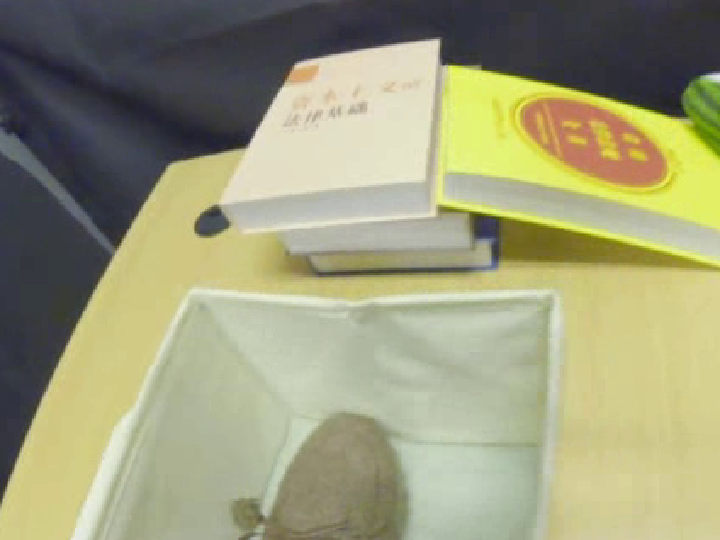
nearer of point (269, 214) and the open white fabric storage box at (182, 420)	the open white fabric storage box at (182, 420)
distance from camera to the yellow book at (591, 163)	15.3 inches
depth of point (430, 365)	10.9 inches
